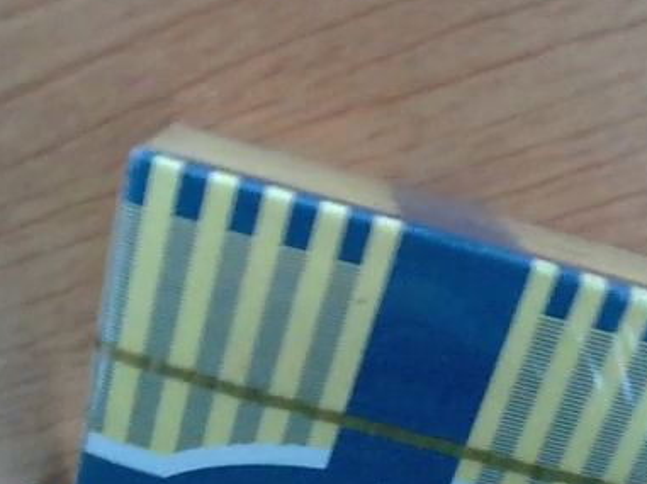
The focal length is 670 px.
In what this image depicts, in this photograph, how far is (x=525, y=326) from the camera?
0.202ft

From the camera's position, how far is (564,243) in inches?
2.88

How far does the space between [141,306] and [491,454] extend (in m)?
0.037

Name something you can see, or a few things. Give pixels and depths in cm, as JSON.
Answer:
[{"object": "blue-and-yellow card deck", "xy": [421, 474], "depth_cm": 6.6}]

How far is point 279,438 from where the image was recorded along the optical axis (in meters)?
0.065

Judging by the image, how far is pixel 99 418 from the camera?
0.212 ft

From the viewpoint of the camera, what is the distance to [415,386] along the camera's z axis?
63mm

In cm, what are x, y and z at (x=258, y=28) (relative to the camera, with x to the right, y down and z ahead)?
(-0.7, -2.4, 7.5)

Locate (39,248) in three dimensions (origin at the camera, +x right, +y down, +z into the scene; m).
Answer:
(-0.035, 0.001, 0.083)

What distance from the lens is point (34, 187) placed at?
80 mm

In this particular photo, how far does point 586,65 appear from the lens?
0.076 metres

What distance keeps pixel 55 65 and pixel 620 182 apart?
67mm

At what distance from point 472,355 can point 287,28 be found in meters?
0.041

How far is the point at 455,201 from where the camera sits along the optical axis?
79 millimetres

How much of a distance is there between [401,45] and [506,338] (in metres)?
0.035
